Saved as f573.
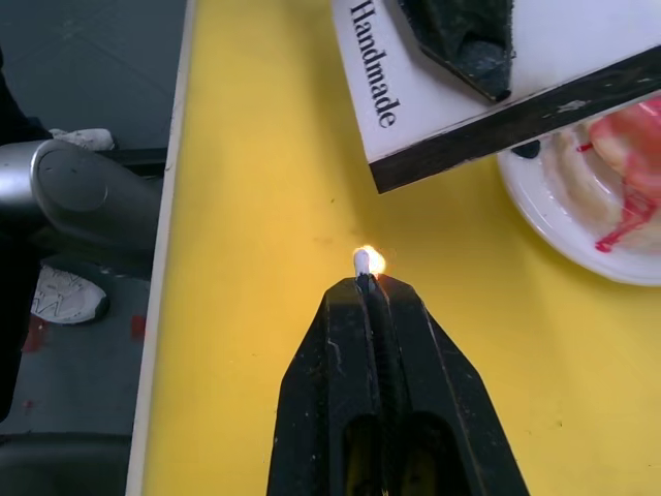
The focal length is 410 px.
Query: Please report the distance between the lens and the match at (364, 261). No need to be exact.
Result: Around 116 mm.
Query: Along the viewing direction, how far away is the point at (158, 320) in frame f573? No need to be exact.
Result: Looks like 160 mm.
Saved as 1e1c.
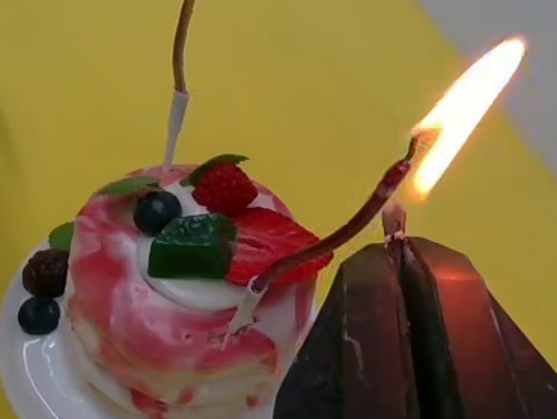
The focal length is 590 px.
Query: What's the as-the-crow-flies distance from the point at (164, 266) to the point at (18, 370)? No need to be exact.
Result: Straight line: 74 mm.
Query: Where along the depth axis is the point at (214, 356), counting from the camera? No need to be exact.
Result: The depth is 192 mm.
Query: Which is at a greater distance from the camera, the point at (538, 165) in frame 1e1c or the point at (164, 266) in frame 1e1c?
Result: That's the point at (538, 165) in frame 1e1c.
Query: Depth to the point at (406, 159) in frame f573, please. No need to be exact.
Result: 120 mm from the camera.
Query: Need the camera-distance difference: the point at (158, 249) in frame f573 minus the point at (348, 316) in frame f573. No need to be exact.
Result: 101 mm more distance.
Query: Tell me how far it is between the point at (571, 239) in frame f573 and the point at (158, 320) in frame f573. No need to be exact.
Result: Estimated: 183 mm.
